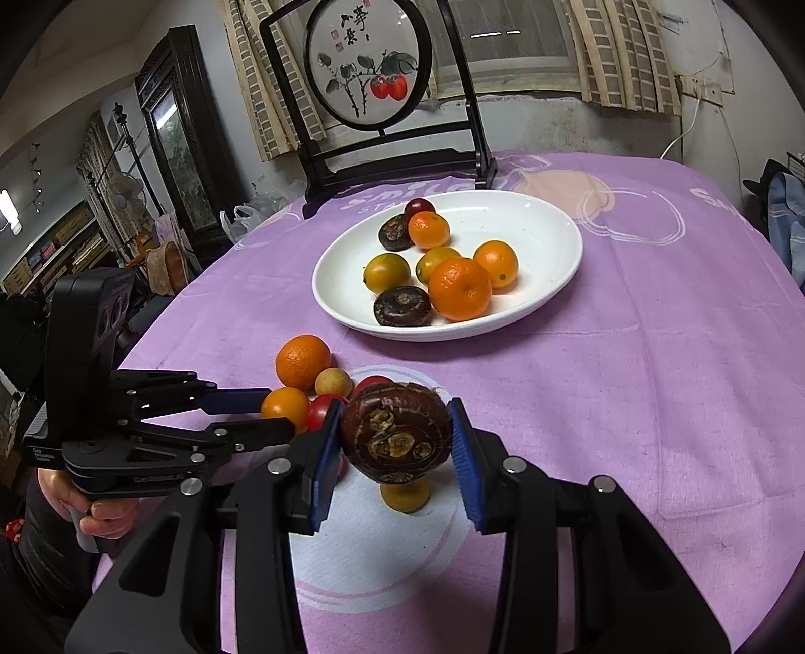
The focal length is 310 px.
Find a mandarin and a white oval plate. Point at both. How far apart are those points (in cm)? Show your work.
Mandarin: pixel (459, 287), depth ≈ 20.6 cm
White oval plate: pixel (546, 241), depth ≈ 27.2 cm
Gap across the image ≈ 11.9 cm
Depth gap = 27.2 - 20.6 = 6.6 cm
Distance = √(gap across the image² + depth gap²) = √(11.9² + 6.6²) = 13.6 cm
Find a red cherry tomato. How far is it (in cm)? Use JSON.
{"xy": [314, 412], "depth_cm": 18.2}
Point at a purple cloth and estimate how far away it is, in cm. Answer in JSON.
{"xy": [660, 376], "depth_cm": 14.5}
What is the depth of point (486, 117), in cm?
87.5
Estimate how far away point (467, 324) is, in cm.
18.4
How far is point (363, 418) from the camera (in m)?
0.100
